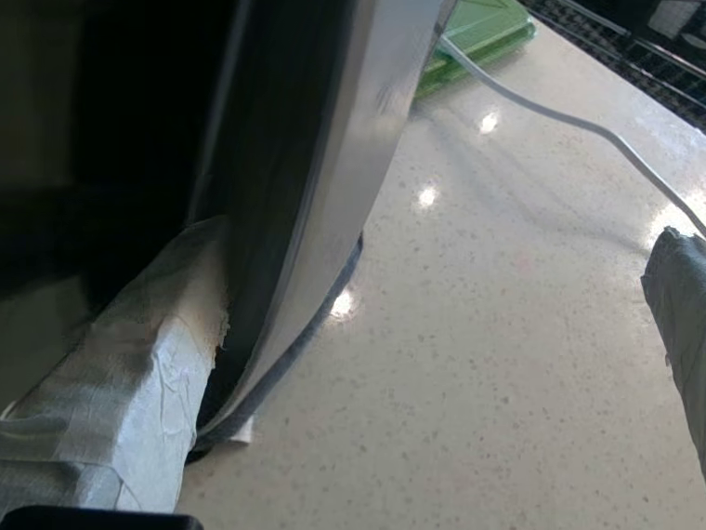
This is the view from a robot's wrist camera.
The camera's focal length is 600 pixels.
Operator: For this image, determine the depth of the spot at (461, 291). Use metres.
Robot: 0.378 metres
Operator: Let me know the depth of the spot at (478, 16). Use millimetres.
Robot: 560 millimetres
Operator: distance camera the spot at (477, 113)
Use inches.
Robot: 19.9 inches
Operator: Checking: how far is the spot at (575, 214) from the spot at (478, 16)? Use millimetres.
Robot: 225 millimetres
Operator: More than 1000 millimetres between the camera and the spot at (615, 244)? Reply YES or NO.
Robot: NO
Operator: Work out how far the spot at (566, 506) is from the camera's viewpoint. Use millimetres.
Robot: 307 millimetres
